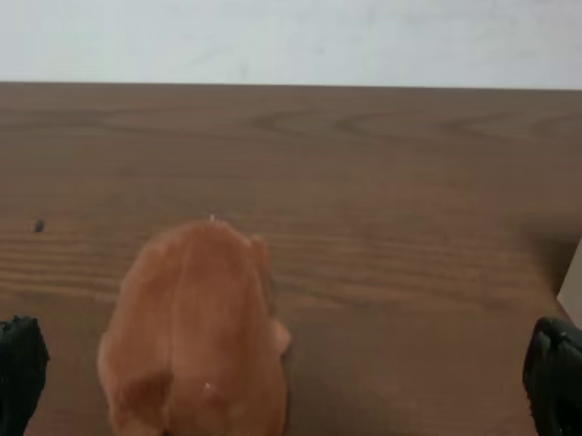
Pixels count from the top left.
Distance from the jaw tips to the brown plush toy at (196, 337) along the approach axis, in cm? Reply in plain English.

The approach depth from the fingertips to the brown plush toy at (196, 337) is about 9.0 centimeters.

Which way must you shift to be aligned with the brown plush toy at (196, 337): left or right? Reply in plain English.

To bring the tool in line with the brown plush toy at (196, 337), nudge it left.

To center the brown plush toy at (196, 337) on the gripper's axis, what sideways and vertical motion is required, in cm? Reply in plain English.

To line the gripper up with the brown plush toy at (196, 337) in its own frame, it should move 3.4 centimeters to the left and 8.8 centimeters down.

